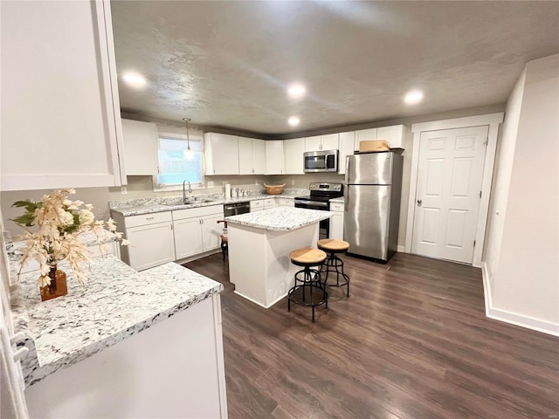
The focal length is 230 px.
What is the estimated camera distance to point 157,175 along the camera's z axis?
148 inches

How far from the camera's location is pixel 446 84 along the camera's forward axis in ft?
7.74

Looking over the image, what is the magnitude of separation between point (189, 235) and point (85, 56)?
126 inches

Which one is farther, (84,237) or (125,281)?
(84,237)

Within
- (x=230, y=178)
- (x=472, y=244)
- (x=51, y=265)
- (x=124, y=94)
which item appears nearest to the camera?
(x=51, y=265)

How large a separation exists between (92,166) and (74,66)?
0.28 meters

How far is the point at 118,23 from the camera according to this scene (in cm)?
135

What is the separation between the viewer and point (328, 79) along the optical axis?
2221 mm

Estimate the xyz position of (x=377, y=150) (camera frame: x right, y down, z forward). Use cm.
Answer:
(149, -90, 354)

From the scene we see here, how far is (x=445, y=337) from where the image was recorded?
2014mm

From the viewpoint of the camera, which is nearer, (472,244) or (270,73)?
(270,73)

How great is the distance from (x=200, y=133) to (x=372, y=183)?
3.12 metres

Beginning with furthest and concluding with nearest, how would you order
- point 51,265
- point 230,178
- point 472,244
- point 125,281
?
point 230,178 > point 472,244 > point 125,281 > point 51,265

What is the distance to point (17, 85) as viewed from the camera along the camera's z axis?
1.94 ft

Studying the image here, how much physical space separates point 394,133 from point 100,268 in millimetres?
4072

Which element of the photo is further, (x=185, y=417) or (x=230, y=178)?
(x=230, y=178)

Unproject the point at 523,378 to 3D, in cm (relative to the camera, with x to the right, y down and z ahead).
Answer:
(169, 117, 162)

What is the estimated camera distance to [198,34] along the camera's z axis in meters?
1.48

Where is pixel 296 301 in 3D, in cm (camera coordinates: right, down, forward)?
(19, 101, 255)

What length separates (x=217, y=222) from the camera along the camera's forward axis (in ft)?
13.0

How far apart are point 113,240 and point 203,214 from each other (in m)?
1.60

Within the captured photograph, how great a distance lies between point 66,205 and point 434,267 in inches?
162

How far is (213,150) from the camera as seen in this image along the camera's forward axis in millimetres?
4246
